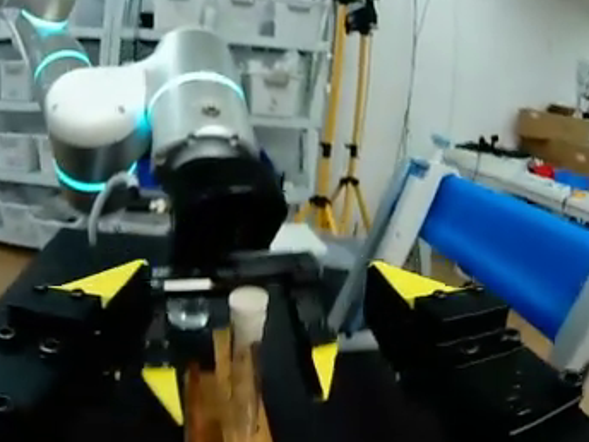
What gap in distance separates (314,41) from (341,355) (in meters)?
1.68

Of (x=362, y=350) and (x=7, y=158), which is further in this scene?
(x=7, y=158)

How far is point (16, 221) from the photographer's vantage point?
5.563 feet

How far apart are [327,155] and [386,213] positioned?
1.48 m

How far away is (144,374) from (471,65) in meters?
3.16

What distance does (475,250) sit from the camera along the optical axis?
26.7 cm

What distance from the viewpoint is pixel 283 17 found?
5.500 feet

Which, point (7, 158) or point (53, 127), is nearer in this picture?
point (53, 127)

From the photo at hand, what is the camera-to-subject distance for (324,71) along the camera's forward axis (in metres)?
2.06

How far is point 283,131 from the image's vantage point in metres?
2.36

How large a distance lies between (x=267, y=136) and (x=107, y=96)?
2119 mm

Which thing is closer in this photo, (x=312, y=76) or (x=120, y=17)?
(x=120, y=17)

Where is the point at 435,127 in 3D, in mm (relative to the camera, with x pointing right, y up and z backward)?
(1144, 695, -2671)

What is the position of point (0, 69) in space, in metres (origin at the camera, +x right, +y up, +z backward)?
(-1.683, 0.766, -1.422)

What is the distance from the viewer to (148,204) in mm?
264

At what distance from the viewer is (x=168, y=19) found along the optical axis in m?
1.53

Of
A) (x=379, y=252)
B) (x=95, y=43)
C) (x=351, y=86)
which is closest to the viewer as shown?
(x=379, y=252)

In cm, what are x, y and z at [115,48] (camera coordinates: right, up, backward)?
(-90.8, 83.9, -151.1)

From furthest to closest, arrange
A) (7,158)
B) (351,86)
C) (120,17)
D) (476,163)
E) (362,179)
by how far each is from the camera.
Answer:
(362,179) → (351,86) → (476,163) → (7,158) → (120,17)

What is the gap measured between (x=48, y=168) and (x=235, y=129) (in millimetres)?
1924

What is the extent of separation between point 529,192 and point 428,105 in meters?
1.22

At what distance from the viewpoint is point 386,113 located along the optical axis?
251.3cm

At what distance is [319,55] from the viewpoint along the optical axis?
201.6 centimetres
